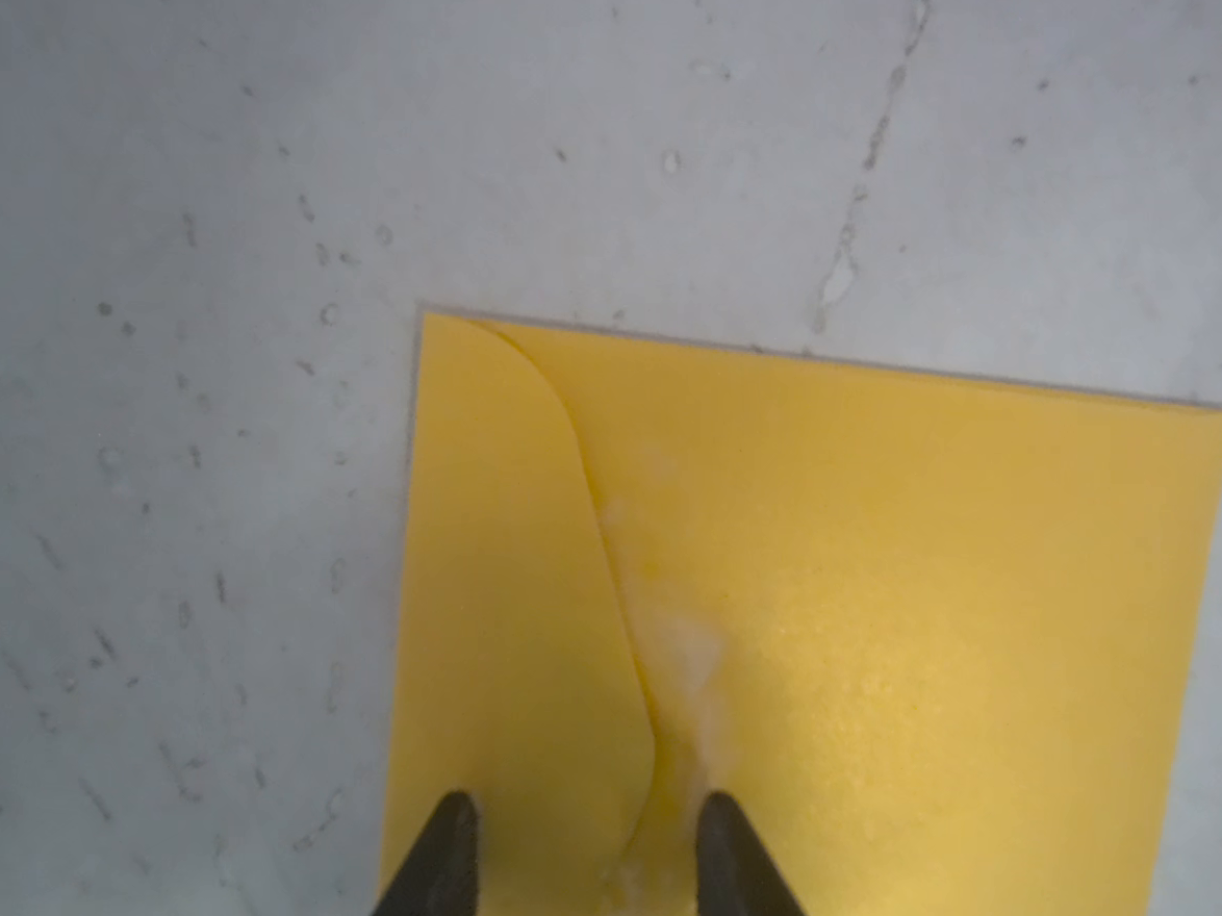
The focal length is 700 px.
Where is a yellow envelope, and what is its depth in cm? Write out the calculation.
Position in the image: (836, 590)
Edges: (396, 684), (1167, 778)
Apparent span = √((1167 − 396)² + (778 − 684)²) = 777 px
Real span ≈ 11.1 cm
Distance from the camera = focal length × real span ÷ apparent span = 700 × 11.1 ÷ 777 = 10.0 cm
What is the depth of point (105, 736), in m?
0.097
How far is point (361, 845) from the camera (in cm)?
9.9
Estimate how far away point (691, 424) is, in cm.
9.4
